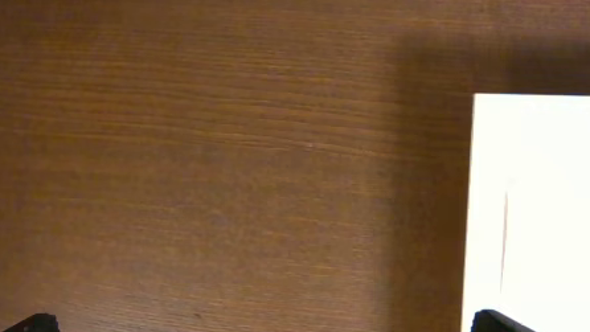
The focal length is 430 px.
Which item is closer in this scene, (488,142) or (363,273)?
(488,142)

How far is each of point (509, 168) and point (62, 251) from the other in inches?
11.85

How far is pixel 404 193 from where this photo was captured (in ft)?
0.91

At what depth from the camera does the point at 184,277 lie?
0.931 ft

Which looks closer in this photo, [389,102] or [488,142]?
[488,142]

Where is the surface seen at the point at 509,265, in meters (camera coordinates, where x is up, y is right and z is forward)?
(-0.062, 0.134, 0.273)

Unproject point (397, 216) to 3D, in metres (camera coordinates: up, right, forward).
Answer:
(-0.032, 0.065, 0.277)

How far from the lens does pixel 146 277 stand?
28.5 cm

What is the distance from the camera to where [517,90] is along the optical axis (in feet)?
0.90

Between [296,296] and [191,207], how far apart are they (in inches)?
3.63

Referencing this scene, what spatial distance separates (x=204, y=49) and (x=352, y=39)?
97 mm

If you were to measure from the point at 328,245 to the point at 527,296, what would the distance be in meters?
0.13

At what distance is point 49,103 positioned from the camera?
0.29 metres

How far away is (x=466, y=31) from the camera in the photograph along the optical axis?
0.28m

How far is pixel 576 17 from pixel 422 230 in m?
0.16

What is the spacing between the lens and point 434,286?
0.903ft

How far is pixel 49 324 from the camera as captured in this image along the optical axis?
0.284ft

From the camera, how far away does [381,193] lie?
0.28 m

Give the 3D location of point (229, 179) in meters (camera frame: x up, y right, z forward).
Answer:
(-0.009, -0.044, 0.283)

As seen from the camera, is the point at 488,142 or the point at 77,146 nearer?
the point at 488,142

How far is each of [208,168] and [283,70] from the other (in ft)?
0.27
